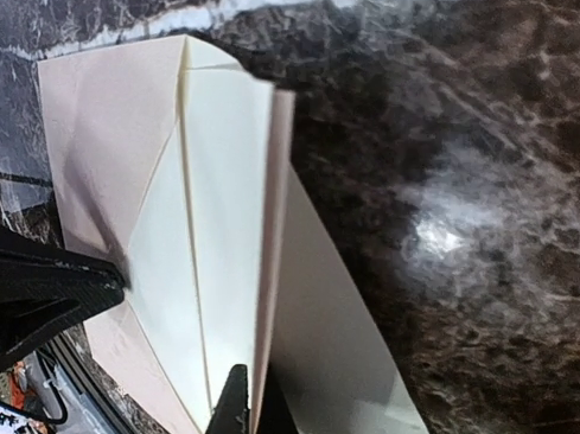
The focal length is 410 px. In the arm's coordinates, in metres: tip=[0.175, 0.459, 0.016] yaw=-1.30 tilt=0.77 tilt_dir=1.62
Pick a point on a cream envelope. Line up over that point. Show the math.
Cream envelope: at (170, 142)
Spot straight below the gripper: (258, 373)
Gap right in the picture ≈ -0.028 m
Gap up in the picture ≈ 0.056 m
Picture right, in the arm's axes = (cos(yaw), sin(yaw)) = (cos(-1.30), sin(-1.30)) = (0.267, -0.964)
Picture up, in the arm's axes = (-sin(yaw), cos(yaw)) = (0.964, 0.267)
Move = gap right × picture right + gap up × picture up = -0.028 × (0.267, -0.964) + 0.056 × (0.964, 0.267) = (0.047, 0.042) m
Goal = tip + move = (0.175, 0.459) + (0.047, 0.042) = (0.222, 0.501) m
Distance to move = √(0.047² + 0.042²) = 0.063 m
Lined up already (within 0.02 m)? 0.063 ≥ 0.02, so no
